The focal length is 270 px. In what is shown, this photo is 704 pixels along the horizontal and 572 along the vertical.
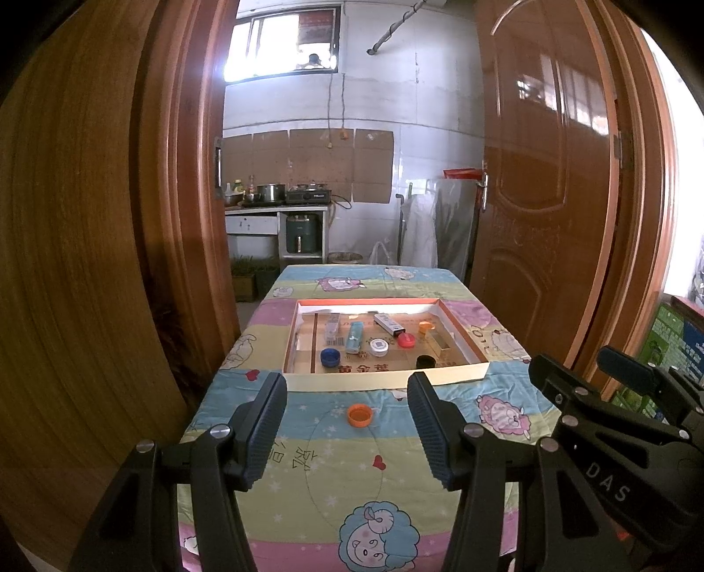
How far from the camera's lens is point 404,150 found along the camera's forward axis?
2.011 m

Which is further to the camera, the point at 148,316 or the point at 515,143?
the point at 515,143

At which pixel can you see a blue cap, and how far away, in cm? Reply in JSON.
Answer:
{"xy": [329, 357], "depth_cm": 40.2}

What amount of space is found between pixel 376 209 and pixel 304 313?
1906 mm

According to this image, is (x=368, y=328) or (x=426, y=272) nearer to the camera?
(x=368, y=328)

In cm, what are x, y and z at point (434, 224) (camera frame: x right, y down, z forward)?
(53.2, -52.0, 158.3)

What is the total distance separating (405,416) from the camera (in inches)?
12.38

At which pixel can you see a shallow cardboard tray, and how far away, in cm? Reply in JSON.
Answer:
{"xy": [383, 379], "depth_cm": 34.9}

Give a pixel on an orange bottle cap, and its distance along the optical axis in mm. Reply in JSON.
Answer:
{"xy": [360, 415], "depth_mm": 314}

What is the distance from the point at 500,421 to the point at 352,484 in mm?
209

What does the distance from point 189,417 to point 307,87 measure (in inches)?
99.46

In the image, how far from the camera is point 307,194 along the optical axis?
5.627ft

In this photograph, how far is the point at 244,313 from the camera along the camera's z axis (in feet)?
6.211

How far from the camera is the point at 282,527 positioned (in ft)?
0.589

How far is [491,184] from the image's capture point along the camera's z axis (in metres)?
1.027

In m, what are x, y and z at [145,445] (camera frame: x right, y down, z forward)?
(-0.067, 0.045, 0.061)

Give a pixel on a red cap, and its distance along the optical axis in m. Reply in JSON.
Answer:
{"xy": [406, 340], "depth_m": 0.444}

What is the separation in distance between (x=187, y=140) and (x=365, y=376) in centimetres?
39.5

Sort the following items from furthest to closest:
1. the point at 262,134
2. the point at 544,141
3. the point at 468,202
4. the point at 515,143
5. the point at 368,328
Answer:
the point at 262,134 → the point at 468,202 → the point at 515,143 → the point at 544,141 → the point at 368,328

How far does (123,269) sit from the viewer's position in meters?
0.191

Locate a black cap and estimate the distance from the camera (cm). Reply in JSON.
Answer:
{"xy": [426, 362], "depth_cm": 39.7}

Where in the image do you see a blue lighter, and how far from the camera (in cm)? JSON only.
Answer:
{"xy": [354, 337], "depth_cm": 44.7}

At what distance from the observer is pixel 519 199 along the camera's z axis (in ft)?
2.640
